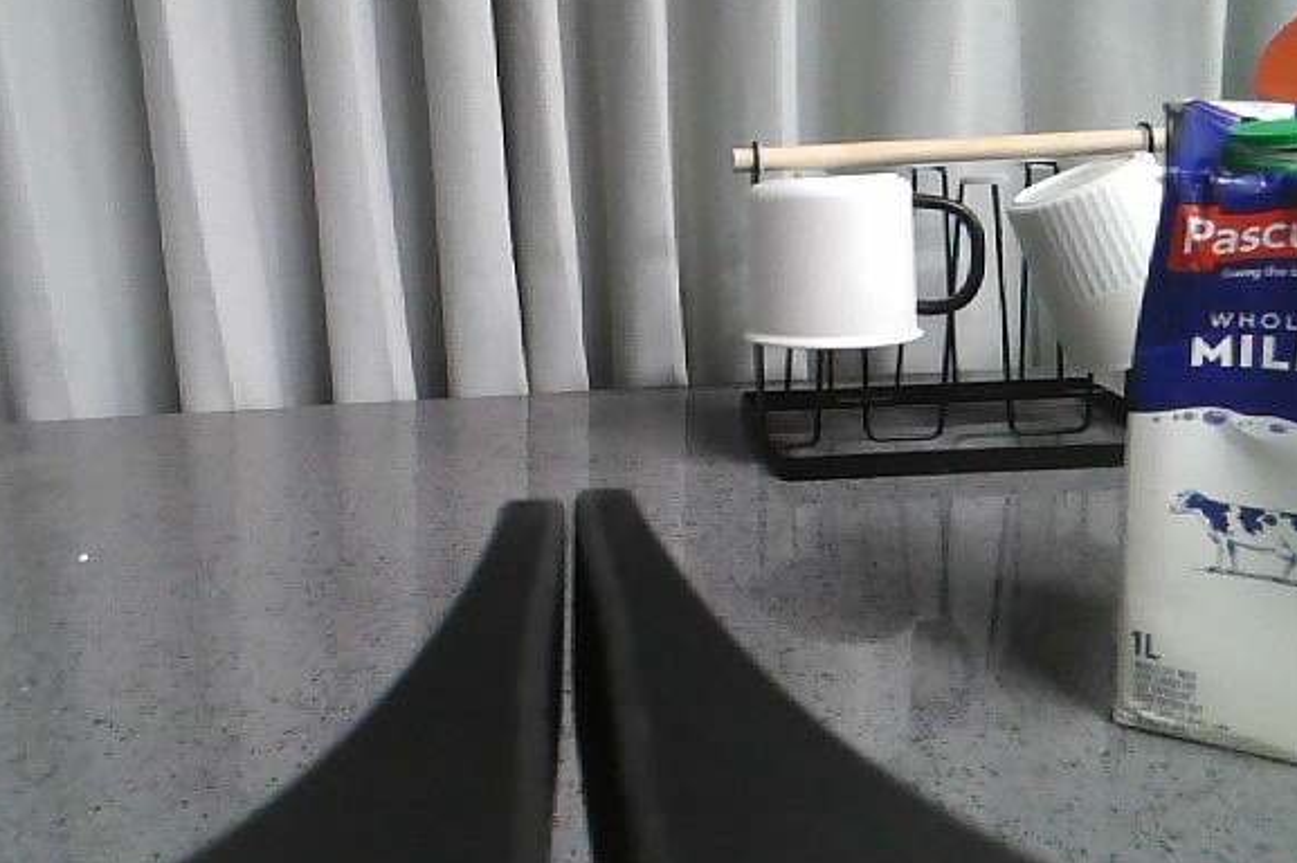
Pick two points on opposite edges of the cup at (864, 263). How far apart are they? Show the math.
Real size ≈ 8.8 cm
Edges: (864, 176), (864, 347)
Size in the image = 347 - 176 = 171 px
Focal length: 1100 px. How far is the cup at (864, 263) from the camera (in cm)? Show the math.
Distance from the camera = focal length · real size / size in the image = 1100 · 8.8 / 171 = 56.6 cm
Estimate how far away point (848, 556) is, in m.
0.51
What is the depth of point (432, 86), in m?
0.76
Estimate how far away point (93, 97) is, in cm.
76.0
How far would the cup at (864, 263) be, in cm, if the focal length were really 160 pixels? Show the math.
Distance from the camera = focal length · real size / size in the image = 160 · 8.8 / 171 = 8.2 cm
